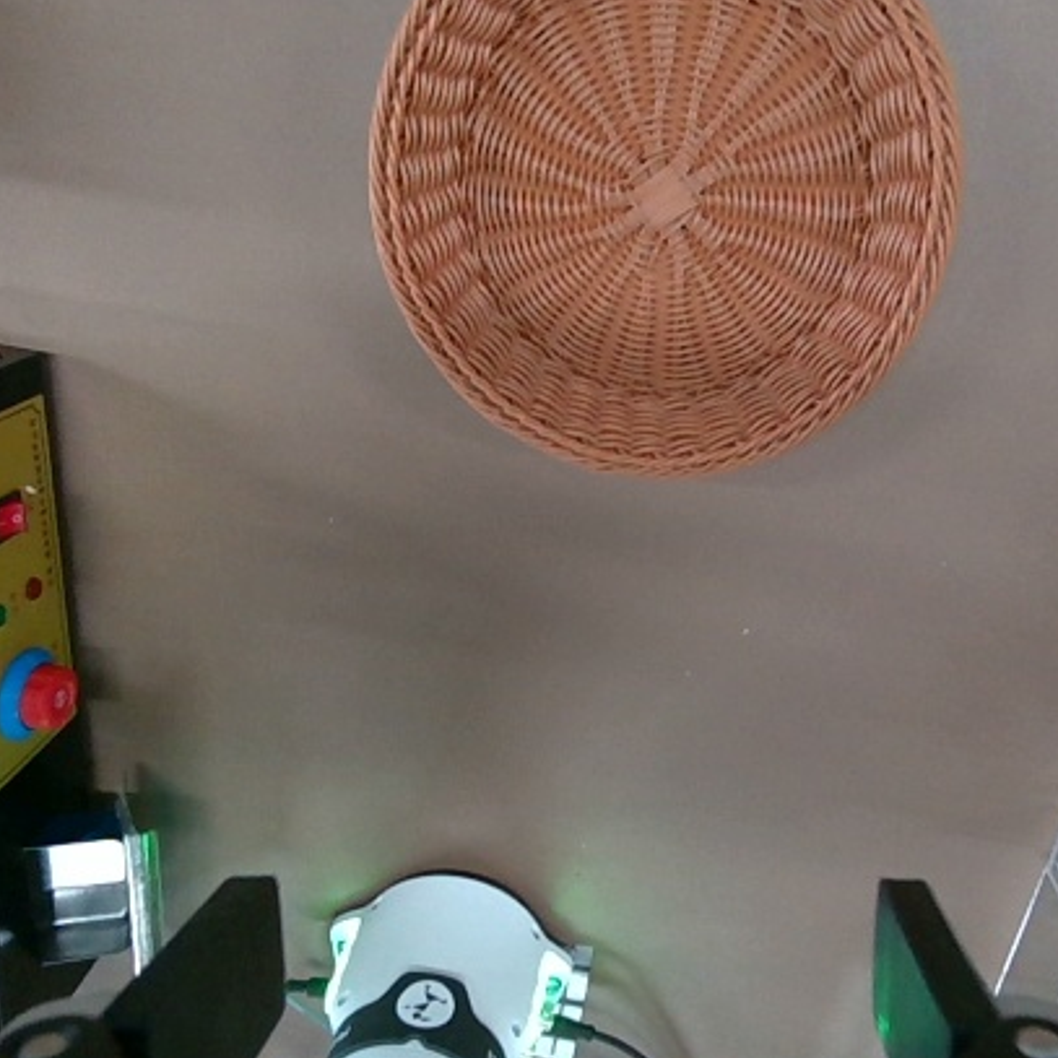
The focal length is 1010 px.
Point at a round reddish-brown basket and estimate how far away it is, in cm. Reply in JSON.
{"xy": [669, 152], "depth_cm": 53.2}
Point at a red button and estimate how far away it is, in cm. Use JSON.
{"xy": [50, 687], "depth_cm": 62.2}
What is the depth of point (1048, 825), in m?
0.72
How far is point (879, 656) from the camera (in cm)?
66.5
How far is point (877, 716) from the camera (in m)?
0.69
